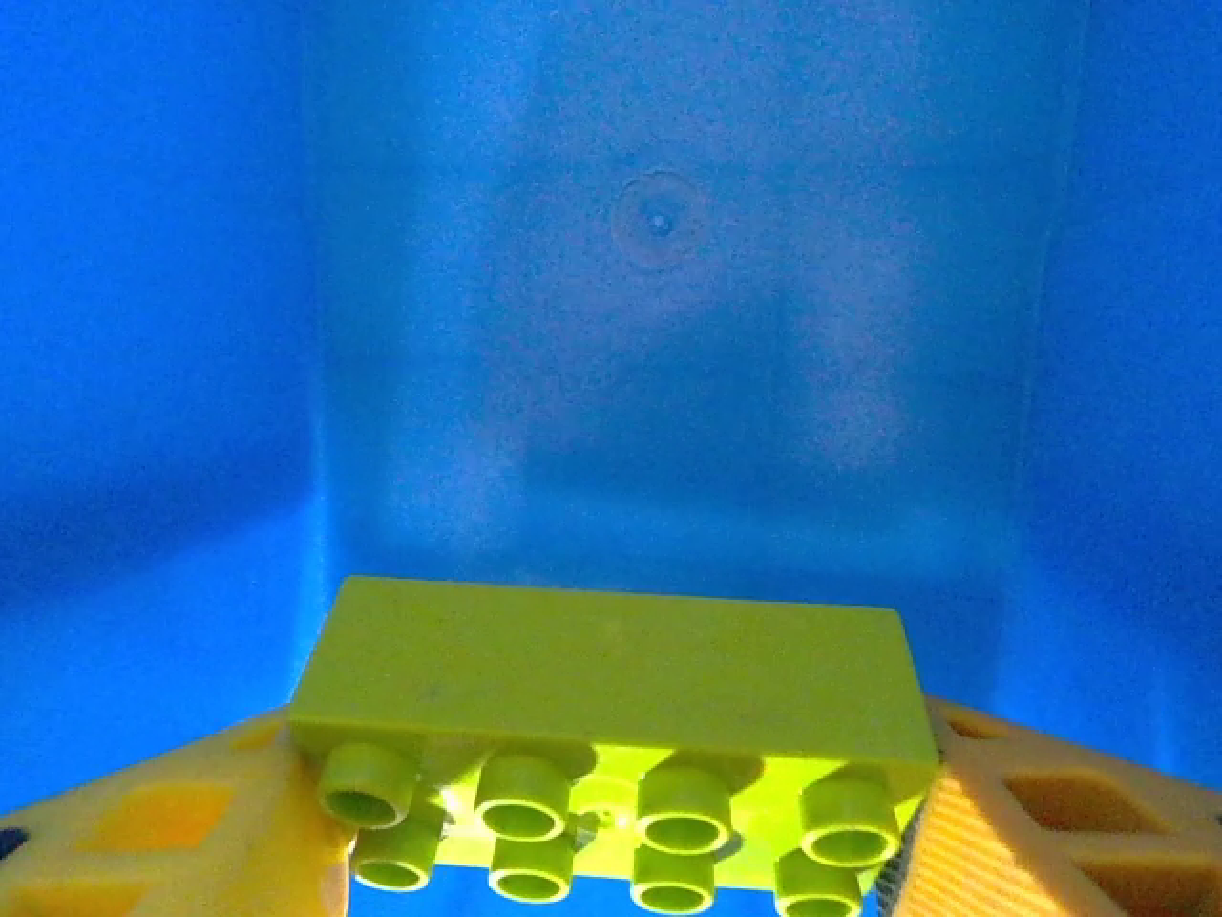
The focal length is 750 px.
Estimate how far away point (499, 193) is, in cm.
13.3
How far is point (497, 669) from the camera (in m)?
0.08
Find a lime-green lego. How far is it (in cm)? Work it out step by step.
Location: (676, 746)
Endpoints: (291, 731), (934, 770)
Apparent size = √((934 - 291)² + (770 - 731)²) = 644 px
Physical size ≈ 6.5 cm
Depth = focal length × physical size / apparent size = 750 × 6.5 / 644 = 7.6 cm
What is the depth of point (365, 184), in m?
0.14
